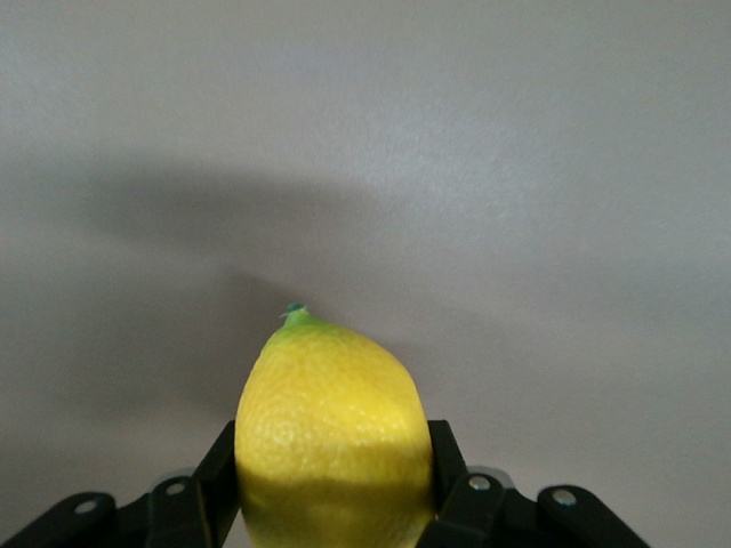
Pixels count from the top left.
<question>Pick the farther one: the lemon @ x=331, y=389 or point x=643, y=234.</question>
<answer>Point x=643, y=234.</answer>
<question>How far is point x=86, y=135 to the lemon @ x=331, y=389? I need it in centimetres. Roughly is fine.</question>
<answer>About 17 centimetres.</answer>
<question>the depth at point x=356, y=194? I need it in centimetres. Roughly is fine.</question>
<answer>About 21 centimetres.</answer>
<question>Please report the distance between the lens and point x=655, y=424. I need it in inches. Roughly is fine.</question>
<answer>About 10 inches.</answer>
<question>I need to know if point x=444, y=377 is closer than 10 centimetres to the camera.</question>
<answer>No.</answer>
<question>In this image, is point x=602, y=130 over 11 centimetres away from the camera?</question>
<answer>Yes.</answer>
